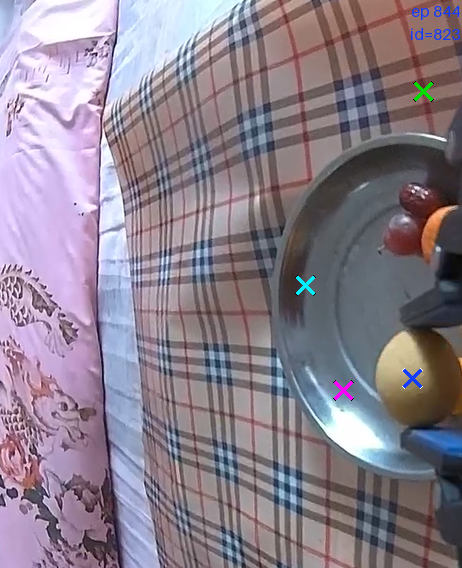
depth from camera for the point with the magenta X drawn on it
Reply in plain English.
About 36.0 cm.
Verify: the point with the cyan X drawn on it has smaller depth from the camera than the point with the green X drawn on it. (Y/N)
N.
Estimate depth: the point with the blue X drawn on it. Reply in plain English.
That's 12.7 cm.
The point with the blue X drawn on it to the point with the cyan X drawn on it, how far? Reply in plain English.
About 25.7 cm, straight-line.
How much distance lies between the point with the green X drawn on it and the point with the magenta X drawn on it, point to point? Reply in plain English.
My estimate is 21.1 cm.
